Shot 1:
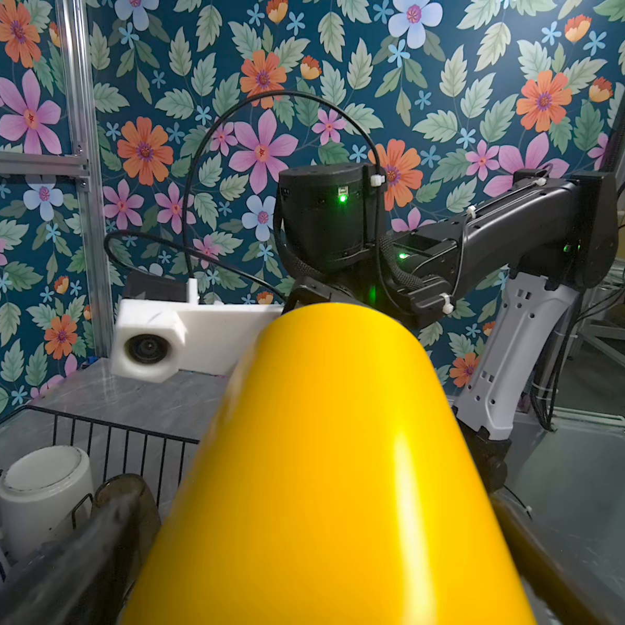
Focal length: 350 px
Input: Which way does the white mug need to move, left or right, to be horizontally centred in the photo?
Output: Right
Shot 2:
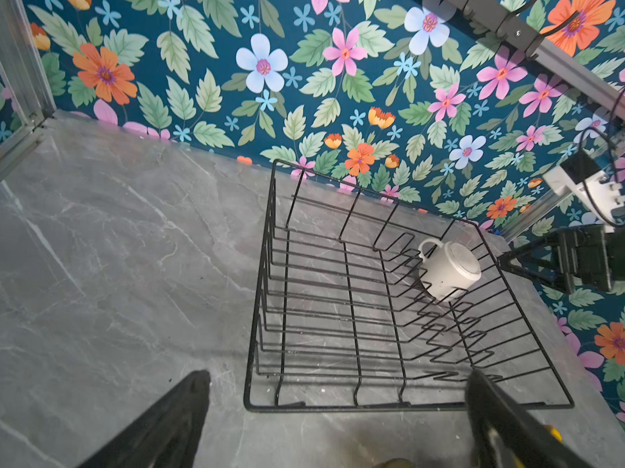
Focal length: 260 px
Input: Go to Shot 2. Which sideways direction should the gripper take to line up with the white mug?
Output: Right
